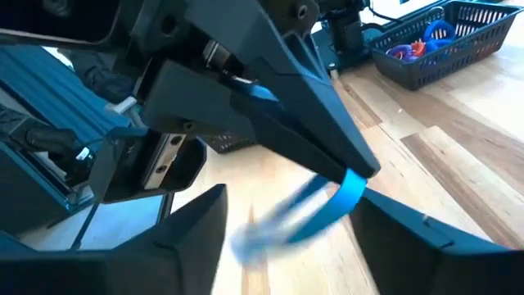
what's the forward distance to the basket at pixel x=485, y=29 from the fingertips along the gripper's pointing direction
Tell me briefly.
25.9 cm along the approach axis.
Tell me which way, left or right, the TCP should go for the basket at pixel x=485, y=29. Tell me briefly.
For the basket at pixel x=485, y=29, it's right.
How far vertically does the basket at pixel x=485, y=29 sit from the gripper's forward line, in the gripper's own frame? Tell me briefly.
A correction of 7.7 cm up.
